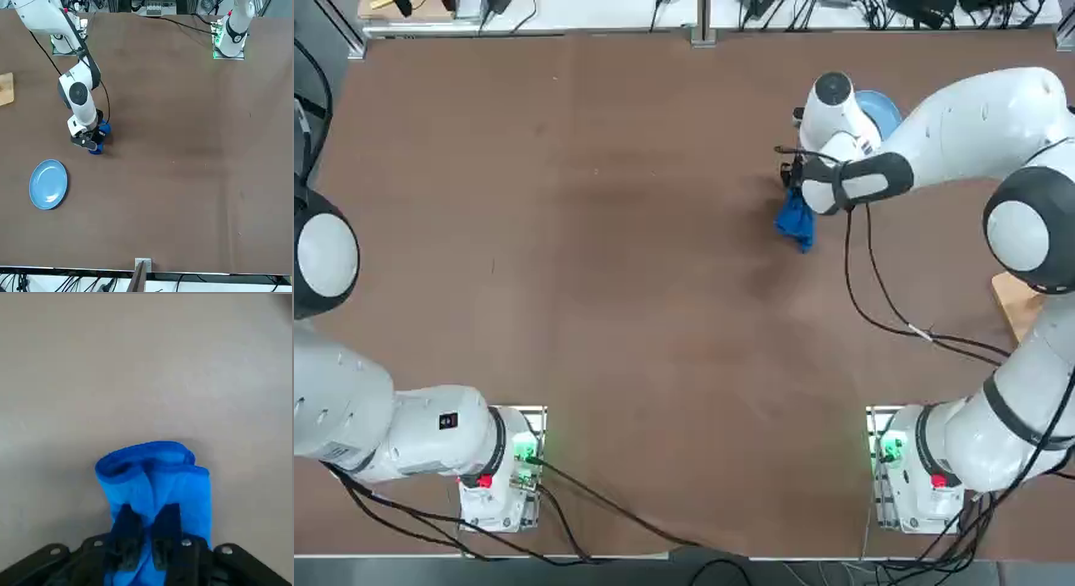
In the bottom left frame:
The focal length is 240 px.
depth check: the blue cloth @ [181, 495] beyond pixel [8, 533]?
No.
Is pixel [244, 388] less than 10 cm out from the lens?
No.
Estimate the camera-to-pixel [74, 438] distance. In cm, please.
Approximately 18.2 cm.
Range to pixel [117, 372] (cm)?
Approximately 17.8 cm.
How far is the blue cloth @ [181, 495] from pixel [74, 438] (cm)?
Approximately 9.3 cm.
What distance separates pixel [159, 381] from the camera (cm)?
Approximately 17.7 cm.
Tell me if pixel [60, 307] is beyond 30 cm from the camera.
No.
